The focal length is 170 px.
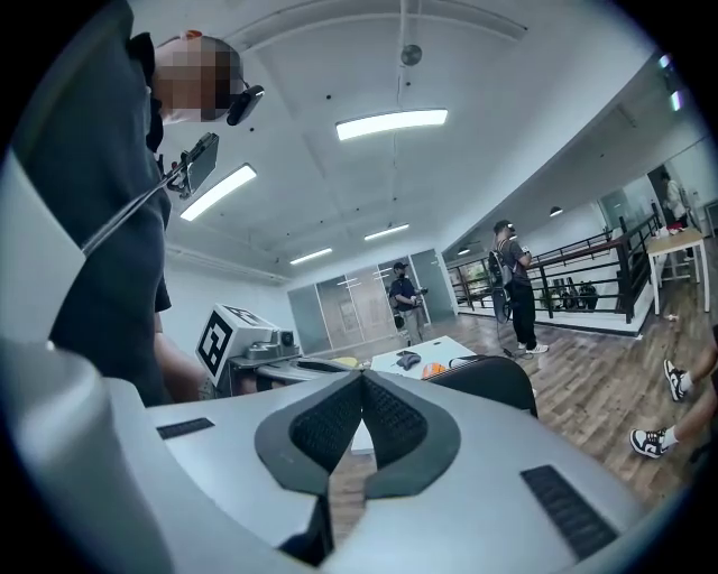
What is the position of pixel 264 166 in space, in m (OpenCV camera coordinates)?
(-1.585, -1.920, 2.153)

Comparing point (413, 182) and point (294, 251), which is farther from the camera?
point (294, 251)

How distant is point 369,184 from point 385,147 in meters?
0.97

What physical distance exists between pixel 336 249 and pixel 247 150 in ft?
12.21

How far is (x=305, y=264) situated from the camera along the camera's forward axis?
544.8 centimetres

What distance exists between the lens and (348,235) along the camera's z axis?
17.059ft

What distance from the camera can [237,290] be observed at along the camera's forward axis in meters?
3.76

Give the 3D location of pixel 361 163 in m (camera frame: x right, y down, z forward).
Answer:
(-0.021, -2.263, 2.712)

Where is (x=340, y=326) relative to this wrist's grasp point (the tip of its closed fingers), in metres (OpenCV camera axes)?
(-0.698, 1.237, 5.091)

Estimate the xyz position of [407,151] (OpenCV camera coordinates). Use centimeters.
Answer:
(83.1, -248.8, 259.8)

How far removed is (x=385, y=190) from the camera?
364.4 cm

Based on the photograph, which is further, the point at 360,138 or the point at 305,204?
the point at 305,204

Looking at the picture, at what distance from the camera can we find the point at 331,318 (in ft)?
17.23

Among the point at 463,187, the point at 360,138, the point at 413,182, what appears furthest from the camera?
the point at 413,182

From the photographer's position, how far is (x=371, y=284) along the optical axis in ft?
16.80

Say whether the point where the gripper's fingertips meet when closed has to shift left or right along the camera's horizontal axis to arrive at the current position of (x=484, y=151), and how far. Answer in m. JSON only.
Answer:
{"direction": "right", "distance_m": 2.057}

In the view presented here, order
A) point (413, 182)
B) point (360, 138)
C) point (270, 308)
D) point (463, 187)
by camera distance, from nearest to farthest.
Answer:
point (360, 138) < point (463, 187) < point (413, 182) < point (270, 308)

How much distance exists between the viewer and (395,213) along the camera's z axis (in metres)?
4.71

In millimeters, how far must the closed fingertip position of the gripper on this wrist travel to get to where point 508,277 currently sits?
2117

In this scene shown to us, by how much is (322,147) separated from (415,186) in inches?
96.89

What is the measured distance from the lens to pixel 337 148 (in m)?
2.27

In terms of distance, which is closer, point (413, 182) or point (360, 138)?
point (360, 138)

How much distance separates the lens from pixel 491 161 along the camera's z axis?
200.5cm

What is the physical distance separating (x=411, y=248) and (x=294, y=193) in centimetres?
352.4

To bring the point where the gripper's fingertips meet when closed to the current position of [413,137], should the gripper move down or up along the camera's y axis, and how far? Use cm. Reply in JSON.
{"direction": "up", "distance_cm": 258.8}

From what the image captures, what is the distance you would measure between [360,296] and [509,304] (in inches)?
156.84

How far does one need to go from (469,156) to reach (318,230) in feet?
13.28
